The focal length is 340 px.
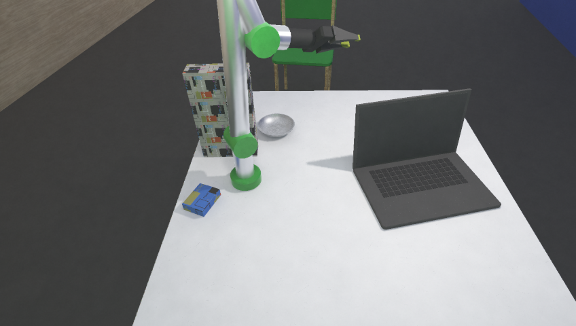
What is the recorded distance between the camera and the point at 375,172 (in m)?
1.046

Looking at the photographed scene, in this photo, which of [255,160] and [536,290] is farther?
[255,160]

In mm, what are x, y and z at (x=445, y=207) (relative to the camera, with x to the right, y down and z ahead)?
(433, 122, 937)

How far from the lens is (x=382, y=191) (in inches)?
38.82

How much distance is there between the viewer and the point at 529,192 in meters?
2.085

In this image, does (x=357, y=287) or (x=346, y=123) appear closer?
(x=357, y=287)

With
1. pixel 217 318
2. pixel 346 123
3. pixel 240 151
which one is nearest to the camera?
pixel 217 318

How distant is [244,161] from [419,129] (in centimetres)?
53.1

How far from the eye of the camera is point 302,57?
8.208 feet

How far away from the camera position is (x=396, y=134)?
1.020 m

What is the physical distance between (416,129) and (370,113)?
0.169 meters

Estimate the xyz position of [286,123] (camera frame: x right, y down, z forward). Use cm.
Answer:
(-0.6, -14.3, 124.9)

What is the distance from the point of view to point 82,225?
198.8 centimetres

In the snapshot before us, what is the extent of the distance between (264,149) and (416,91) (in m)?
0.703

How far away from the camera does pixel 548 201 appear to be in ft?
6.660

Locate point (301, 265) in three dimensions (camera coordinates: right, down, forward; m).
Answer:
(0.034, 0.250, 0.830)

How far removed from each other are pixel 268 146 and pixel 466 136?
0.684 meters

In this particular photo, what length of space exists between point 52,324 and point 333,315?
1500 millimetres

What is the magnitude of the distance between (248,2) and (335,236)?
591mm

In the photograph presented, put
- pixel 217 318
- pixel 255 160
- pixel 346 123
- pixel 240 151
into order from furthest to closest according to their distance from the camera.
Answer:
pixel 346 123, pixel 255 160, pixel 240 151, pixel 217 318

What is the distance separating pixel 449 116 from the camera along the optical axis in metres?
1.024

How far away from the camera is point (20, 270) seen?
178.1 centimetres
